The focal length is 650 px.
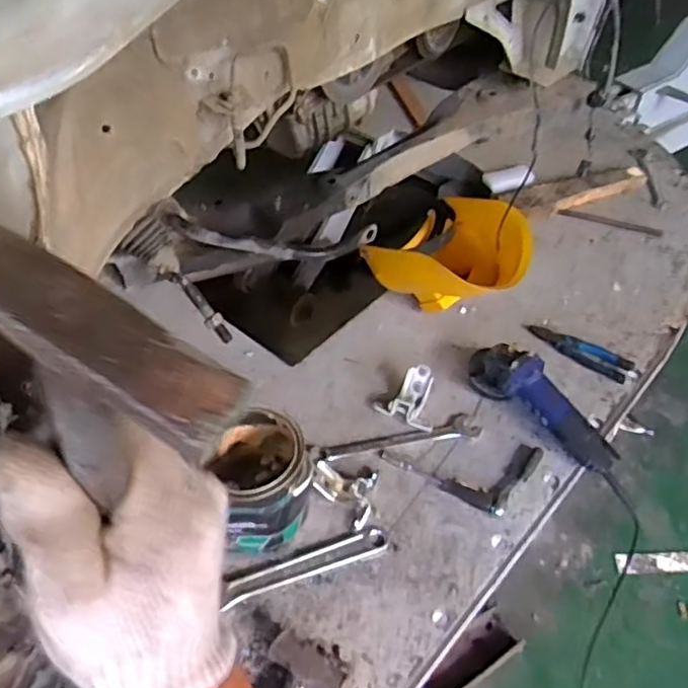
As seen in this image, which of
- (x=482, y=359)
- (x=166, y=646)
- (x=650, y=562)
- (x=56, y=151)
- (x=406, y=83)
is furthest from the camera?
(x=406, y=83)

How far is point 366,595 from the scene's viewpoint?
93.1 cm

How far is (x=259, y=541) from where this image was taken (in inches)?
37.78

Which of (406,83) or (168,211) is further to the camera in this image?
(406,83)

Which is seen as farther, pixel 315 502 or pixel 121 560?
pixel 315 502

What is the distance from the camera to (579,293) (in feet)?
4.663

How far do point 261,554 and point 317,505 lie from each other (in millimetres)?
117

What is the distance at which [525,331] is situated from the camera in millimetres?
1303

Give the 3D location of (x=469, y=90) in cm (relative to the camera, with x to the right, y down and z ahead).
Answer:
(21.9, -44.2, 114.0)

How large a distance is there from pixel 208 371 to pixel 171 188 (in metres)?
0.636

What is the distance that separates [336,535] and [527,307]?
63.8 centimetres

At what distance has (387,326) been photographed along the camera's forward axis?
1324 millimetres

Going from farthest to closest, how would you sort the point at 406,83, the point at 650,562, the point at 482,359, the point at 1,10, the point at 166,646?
the point at 406,83 → the point at 650,562 → the point at 482,359 → the point at 166,646 → the point at 1,10

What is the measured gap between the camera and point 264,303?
1.941 m

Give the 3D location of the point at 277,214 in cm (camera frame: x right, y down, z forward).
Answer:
(-10.5, -20.4, 102.6)

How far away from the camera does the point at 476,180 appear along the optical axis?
1834 millimetres

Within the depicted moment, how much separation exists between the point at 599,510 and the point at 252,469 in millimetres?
997

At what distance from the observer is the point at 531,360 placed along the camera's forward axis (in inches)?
43.58

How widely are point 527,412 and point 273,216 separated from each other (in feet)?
1.784

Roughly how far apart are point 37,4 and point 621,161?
185.2cm

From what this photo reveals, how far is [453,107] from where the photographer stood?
1135mm

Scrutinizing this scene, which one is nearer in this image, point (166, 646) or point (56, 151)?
point (166, 646)

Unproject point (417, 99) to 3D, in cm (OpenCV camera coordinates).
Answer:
(21.4, -70.8, 189.4)
